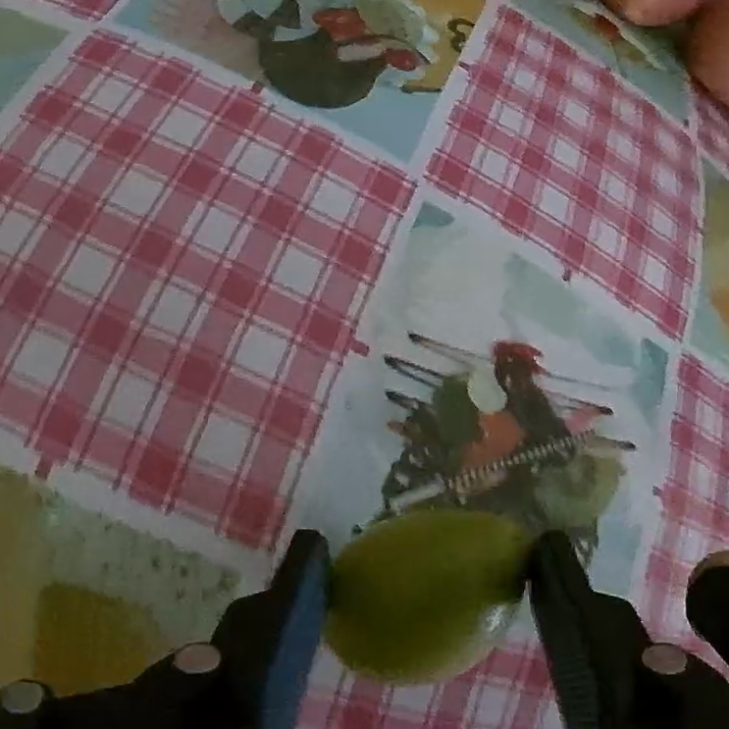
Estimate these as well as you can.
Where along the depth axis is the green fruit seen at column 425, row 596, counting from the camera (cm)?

Approximately 10.3 cm.

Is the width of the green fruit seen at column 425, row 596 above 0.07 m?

No.

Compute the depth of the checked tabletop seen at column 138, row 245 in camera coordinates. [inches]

Approximately 5.7 in.

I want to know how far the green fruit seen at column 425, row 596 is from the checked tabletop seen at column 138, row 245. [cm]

Approximately 11.4 cm.

